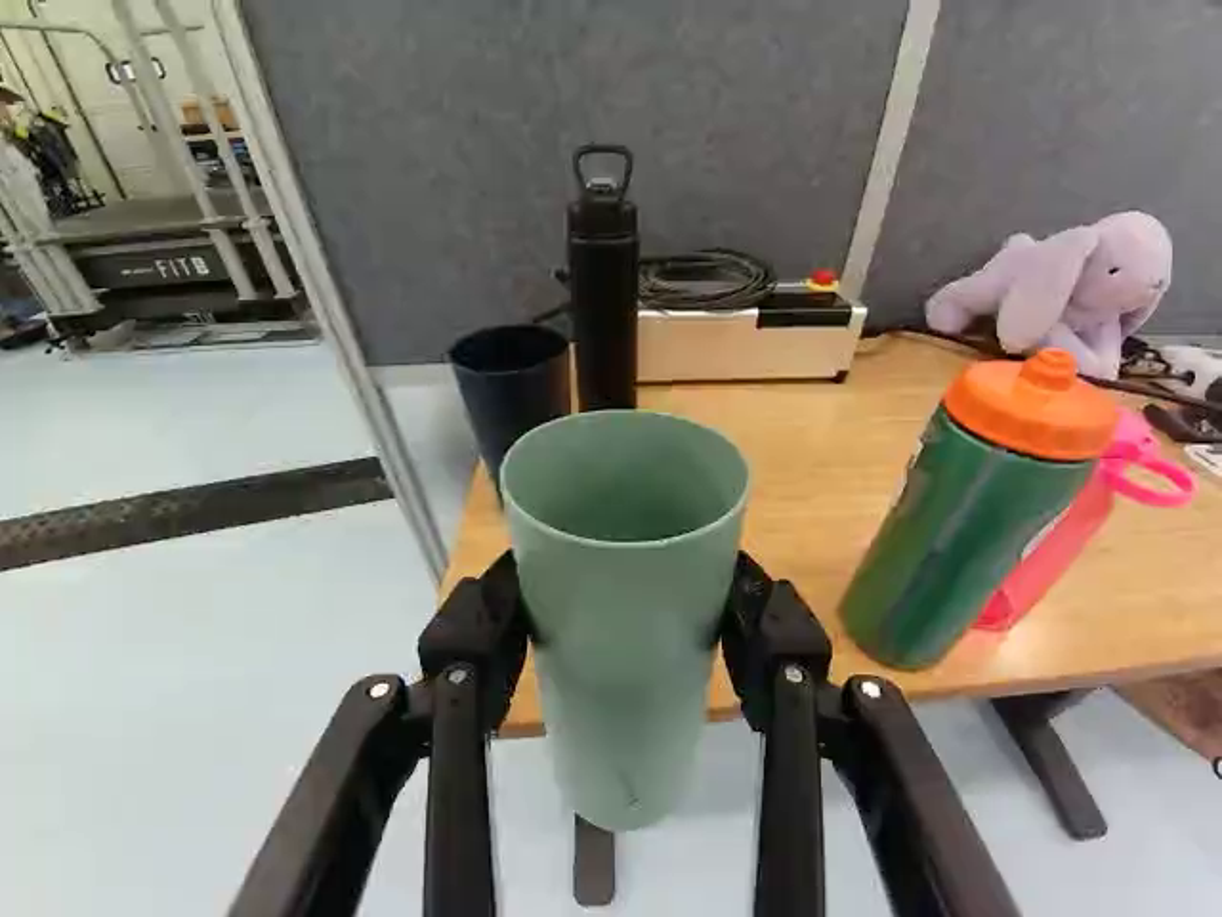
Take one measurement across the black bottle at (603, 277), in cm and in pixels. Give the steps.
Real size ≈ 6.7 cm
Endpoints: (569, 277), (636, 277)
Size in the image = 636 - 569 = 67 px
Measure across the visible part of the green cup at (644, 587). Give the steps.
Real size ≈ 15.6 cm
Endpoints: (611, 412), (682, 787)
Size in the image = √((682 - 611)² + (787 - 412)²) = 382 px
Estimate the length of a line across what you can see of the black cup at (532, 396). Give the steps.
Real size ≈ 7.7 cm
Endpoints: (470, 417), (568, 384)
Size in the image = √((568 - 470)² + (417 - 384)²) = 103 px
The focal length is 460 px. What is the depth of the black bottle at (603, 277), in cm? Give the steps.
Distance = focal length · real size / size in the image = 460 · 6.7 / 67 = 46.0 cm
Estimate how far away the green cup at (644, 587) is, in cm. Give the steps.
Distance = focal length · real size / size in the image = 460 · 15.6 / 382 = 18.8 cm
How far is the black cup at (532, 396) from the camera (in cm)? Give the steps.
Distance = focal length · real size / size in the image = 460 · 7.7 / 103 = 34.4 cm
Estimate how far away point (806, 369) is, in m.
0.63
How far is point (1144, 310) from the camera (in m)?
0.60
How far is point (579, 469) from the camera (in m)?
0.18
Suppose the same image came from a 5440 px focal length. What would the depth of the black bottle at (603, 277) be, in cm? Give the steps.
Distance = focal length · real size / size in the image = 5440 · 6.7 / 67 = 544.0 cm
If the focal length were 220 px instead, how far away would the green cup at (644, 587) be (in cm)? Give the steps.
Distance = focal length · real size / size in the image = 220 · 15.6 / 382 = 9.0 cm
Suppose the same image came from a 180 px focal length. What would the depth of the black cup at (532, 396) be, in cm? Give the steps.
Distance = focal length · real size / size in the image = 180 · 7.7 / 103 = 13.5 cm
